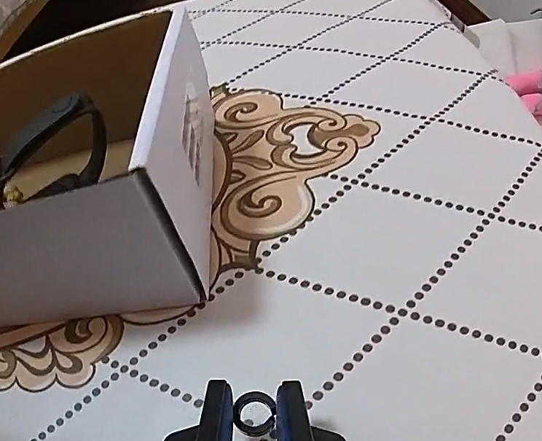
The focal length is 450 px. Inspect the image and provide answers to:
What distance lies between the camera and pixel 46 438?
14.1 centimetres

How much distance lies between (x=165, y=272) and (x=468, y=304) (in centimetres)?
11.1

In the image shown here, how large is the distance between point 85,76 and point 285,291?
0.152 m

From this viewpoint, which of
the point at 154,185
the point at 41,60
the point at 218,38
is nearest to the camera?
the point at 154,185

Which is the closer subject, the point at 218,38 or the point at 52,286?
the point at 52,286

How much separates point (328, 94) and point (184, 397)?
17.8 cm

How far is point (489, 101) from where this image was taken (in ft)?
0.742

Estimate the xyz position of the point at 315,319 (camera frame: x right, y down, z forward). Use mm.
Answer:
(16, 36, 159)

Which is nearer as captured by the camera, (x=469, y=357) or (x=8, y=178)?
(x=469, y=357)

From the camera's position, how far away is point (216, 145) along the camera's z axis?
23.1 cm

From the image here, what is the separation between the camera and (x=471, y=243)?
17.0cm

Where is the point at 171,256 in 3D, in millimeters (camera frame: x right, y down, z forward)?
(-33, 12, 148)

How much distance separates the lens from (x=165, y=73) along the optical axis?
148 mm

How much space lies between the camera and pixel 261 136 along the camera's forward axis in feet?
0.755

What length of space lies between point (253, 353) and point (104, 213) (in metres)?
0.071

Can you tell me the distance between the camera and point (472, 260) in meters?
0.165

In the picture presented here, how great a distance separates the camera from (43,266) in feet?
0.475
